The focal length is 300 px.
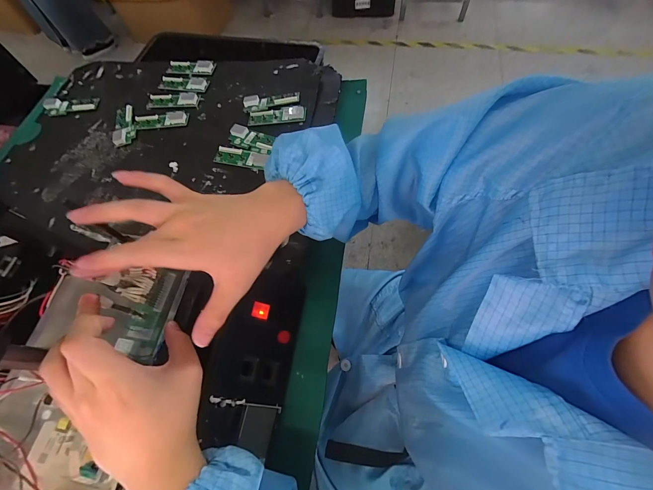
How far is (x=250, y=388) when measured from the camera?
1.024 ft

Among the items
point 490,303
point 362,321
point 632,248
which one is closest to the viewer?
point 632,248

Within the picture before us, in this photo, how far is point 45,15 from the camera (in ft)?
5.972

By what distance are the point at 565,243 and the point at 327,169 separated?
0.183 m

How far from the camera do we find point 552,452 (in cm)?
15.2

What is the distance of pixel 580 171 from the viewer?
0.177 meters

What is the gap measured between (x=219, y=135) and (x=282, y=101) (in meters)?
0.125

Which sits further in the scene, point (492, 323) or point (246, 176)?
point (246, 176)

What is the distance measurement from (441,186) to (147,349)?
32.7 centimetres

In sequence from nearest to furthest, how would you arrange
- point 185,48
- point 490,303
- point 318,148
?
point 490,303, point 318,148, point 185,48

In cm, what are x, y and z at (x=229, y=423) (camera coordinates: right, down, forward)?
(-9.4, 17.3, 28.8)

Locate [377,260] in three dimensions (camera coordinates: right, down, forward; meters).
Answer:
(0.206, 0.063, 1.192)

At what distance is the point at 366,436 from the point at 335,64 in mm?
2070

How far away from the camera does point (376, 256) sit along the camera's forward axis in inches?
46.83

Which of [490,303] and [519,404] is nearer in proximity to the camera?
[519,404]

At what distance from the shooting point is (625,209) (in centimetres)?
15.8

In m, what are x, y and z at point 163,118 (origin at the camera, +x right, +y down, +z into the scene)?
(-0.300, -0.232, 0.546)

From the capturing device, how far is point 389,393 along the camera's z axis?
486 millimetres

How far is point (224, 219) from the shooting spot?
0.248 metres

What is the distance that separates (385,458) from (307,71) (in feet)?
2.174

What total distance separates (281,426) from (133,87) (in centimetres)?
67.4

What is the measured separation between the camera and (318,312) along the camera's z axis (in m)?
0.384
